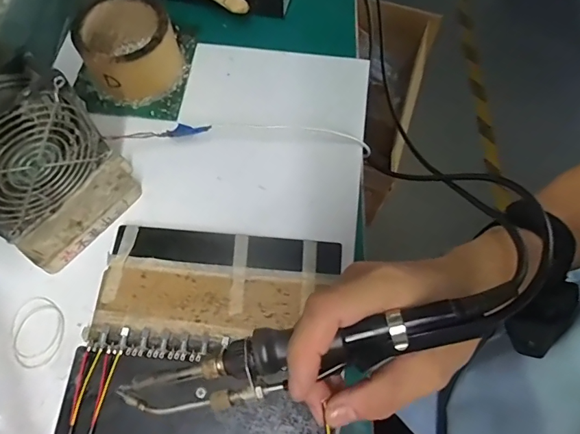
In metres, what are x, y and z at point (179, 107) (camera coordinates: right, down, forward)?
(-0.120, -0.120, 0.462)

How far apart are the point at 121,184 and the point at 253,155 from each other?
5.13 inches

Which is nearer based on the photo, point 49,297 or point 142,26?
point 49,297

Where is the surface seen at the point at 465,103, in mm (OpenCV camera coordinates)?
(598, -386, 1447)

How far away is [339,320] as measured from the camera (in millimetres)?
201

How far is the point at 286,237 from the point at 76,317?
20.2 cm

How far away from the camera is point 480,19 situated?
168.0 centimetres

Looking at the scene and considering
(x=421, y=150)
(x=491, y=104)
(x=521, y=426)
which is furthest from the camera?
(x=491, y=104)

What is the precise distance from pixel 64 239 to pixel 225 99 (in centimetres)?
21.6

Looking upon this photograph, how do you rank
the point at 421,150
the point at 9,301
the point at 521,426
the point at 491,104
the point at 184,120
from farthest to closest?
1. the point at 491,104
2. the point at 421,150
3. the point at 184,120
4. the point at 9,301
5. the point at 521,426

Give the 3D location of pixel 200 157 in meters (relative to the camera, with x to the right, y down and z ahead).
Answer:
(-0.091, -0.061, 0.434)

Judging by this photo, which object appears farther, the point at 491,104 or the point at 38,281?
the point at 491,104

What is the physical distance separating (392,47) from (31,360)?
1.066 metres

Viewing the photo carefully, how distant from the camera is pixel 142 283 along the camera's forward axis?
37.6 cm

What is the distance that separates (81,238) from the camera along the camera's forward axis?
0.386m

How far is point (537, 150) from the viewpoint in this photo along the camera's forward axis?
5.413 ft

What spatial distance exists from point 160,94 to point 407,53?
0.852 metres

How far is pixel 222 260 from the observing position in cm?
38.7

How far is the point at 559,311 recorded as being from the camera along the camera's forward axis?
29.4 cm

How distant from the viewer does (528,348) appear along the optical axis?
0.982 feet

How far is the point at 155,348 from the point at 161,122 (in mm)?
237

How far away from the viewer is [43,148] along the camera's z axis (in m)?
0.334

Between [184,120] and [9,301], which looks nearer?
[9,301]
